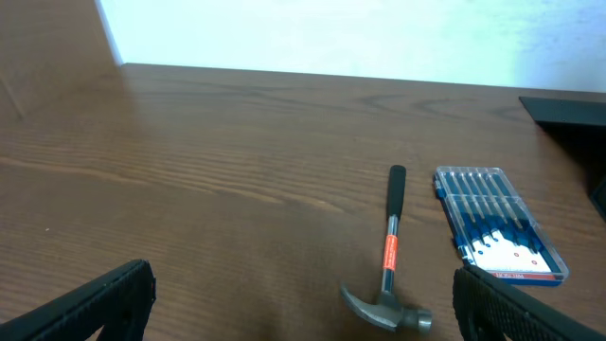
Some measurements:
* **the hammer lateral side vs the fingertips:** right
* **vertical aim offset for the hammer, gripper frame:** 11 centimeters down
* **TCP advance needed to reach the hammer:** 8 centimeters
